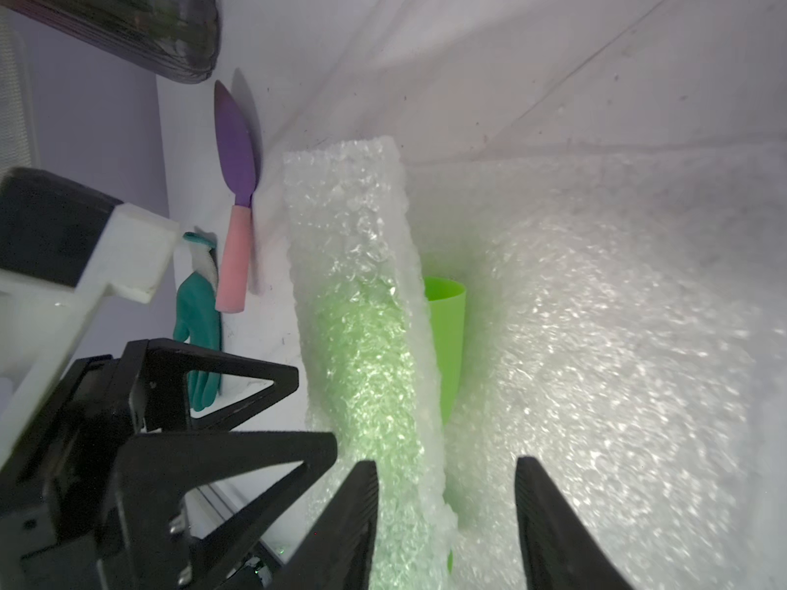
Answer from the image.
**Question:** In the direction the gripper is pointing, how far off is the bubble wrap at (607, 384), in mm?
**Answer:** Approximately 66 mm

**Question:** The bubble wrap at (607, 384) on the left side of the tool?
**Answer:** No

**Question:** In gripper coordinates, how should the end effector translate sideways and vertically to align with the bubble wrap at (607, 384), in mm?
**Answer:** Right: 81 mm, down: 25 mm

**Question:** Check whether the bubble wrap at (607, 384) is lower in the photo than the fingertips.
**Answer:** No

